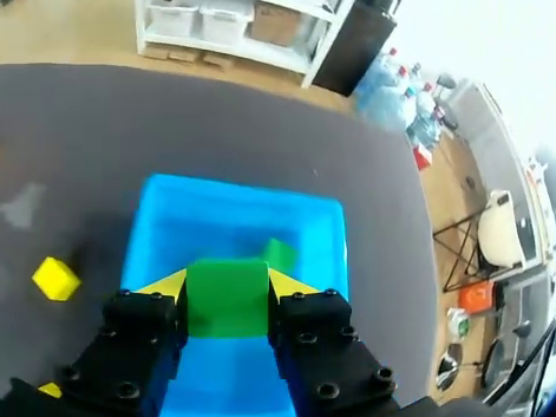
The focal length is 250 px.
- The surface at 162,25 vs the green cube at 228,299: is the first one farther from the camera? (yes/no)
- Yes
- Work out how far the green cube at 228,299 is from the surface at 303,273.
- Around 6.4 inches
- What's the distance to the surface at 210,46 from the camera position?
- Around 46.3 inches
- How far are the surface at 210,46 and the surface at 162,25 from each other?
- Around 12.8 inches
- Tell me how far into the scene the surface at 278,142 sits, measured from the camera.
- Around 12.4 inches
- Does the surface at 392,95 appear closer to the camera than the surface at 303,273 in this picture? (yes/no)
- No
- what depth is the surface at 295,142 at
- Around 12.8 inches
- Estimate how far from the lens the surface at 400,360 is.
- Around 10.2 inches
